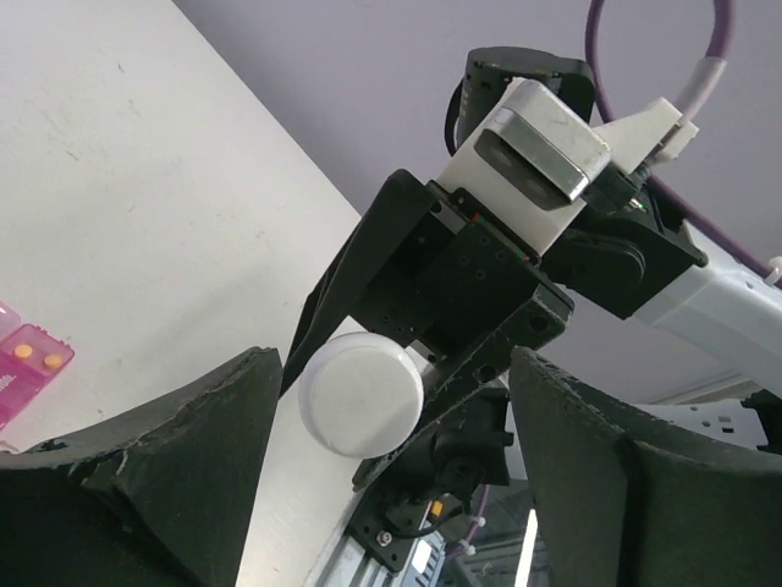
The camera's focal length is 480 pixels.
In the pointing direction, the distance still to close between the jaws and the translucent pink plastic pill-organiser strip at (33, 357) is 4 inches.
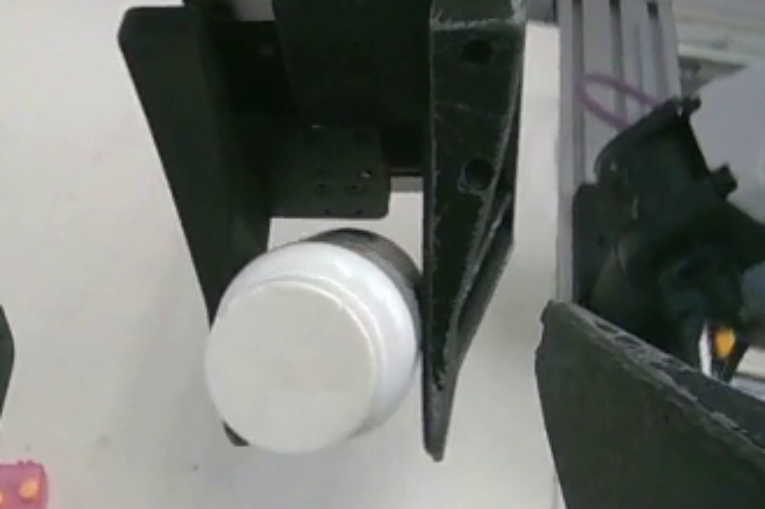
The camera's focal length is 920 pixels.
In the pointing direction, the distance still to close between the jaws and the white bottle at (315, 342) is 1 inch.
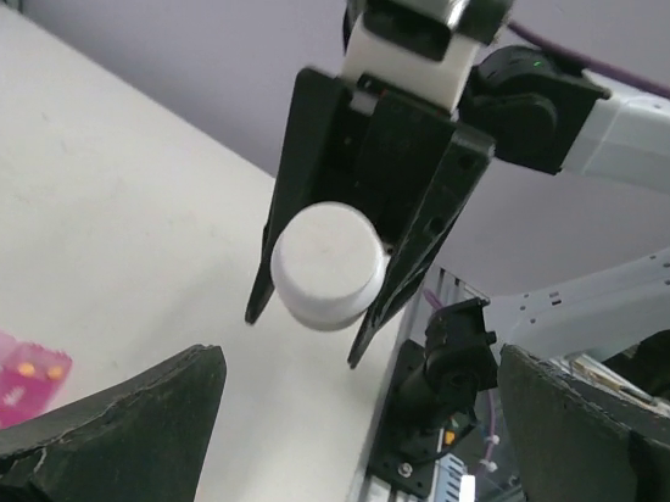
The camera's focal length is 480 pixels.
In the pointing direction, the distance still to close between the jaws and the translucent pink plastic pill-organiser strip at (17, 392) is 3 inches.
